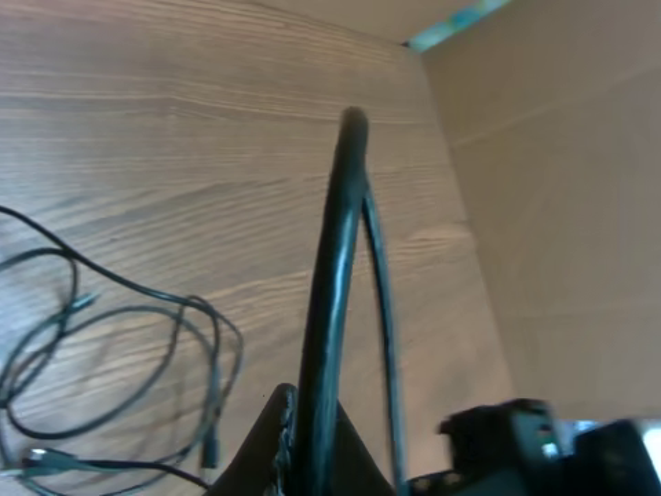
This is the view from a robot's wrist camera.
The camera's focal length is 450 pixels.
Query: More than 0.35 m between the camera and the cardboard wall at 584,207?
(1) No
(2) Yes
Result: 2
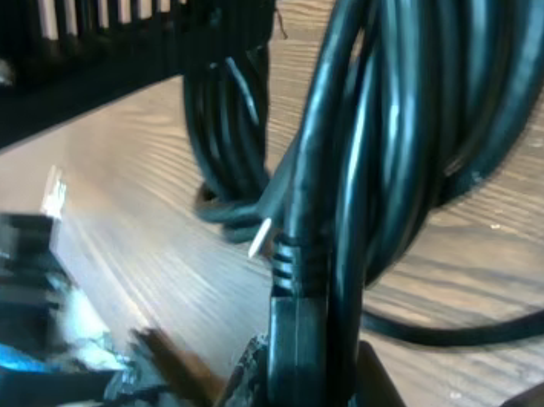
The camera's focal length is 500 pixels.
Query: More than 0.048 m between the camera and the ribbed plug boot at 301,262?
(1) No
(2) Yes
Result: 2
